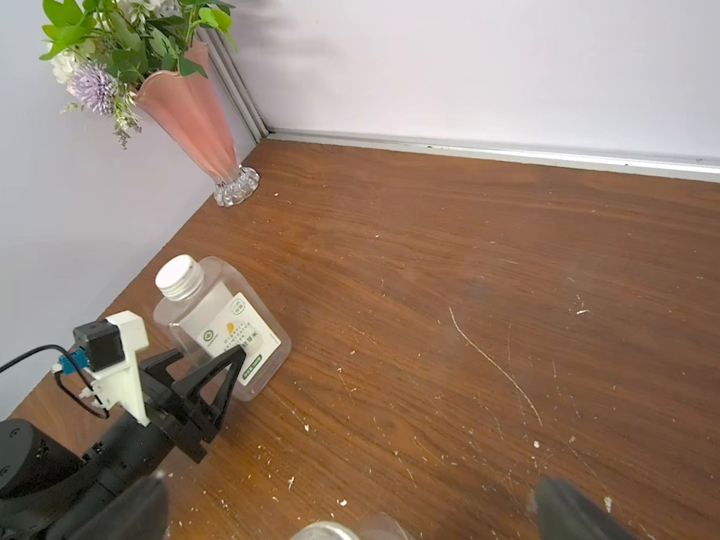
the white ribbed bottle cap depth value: 14.3 inches
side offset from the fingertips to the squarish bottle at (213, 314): left 4.7 inches
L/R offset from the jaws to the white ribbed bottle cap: left 5.9 inches
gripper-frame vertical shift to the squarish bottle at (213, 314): down 4.3 inches
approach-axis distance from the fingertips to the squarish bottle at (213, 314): 10.2 inches
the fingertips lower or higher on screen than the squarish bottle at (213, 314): lower
